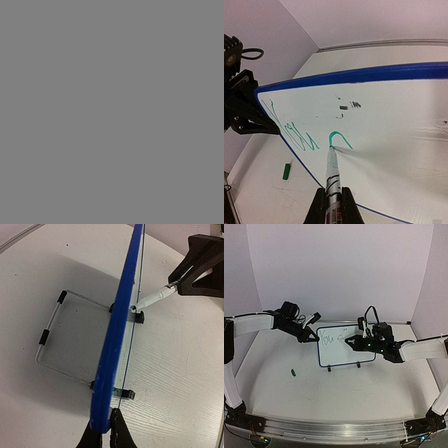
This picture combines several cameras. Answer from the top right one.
Operator: Work out how far the spot at 328,99 is from the white marker located at 332,172. Answer in m. Just the number.
Robot: 0.049
Operator: The white marker located at 332,172 or the spot at 372,56: which one is farther away from the camera?
Robot: spot at 372,56
Operator: Estimate the camera's range to the spot at 328,99. Answer in m. Just the number.
Robot: 0.100
Operator: How far does the spot at 361,60 lie from the point of view of this shot? Answer in m. Just the number.
Robot: 0.479
Operator: Of the spot at 295,181 and the spot at 262,163, which lies nearer to the camera?
Robot: spot at 295,181
